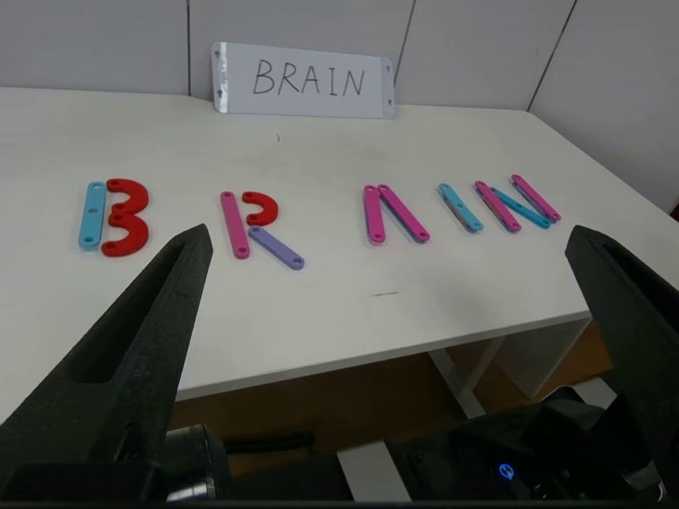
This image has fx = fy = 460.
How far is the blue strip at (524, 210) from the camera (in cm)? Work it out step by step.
Actual size ≈ 9.8 cm
Edge pixels: (495, 193), (549, 226)
Size in pixels = √((549 − 495)² + (226 − 193)²) = 63 px
Distance from the camera = focal length × actual size / size in pixels = 460 × 9.8 / 63 = 71.6 cm
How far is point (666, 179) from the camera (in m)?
0.912
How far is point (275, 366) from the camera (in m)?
0.427
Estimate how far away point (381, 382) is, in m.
1.270
